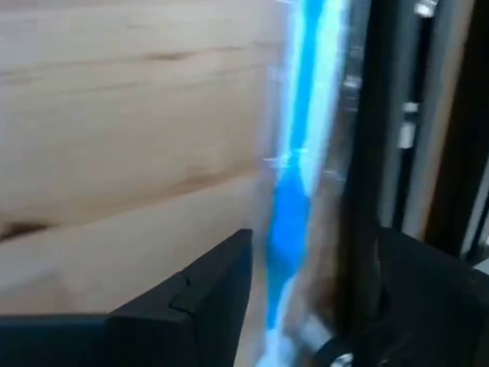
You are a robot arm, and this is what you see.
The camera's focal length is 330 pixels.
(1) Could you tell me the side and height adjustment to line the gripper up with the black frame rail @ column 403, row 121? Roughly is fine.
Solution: right by 2 cm; up by 4 cm
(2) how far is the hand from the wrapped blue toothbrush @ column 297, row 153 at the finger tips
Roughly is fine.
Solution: 3 cm
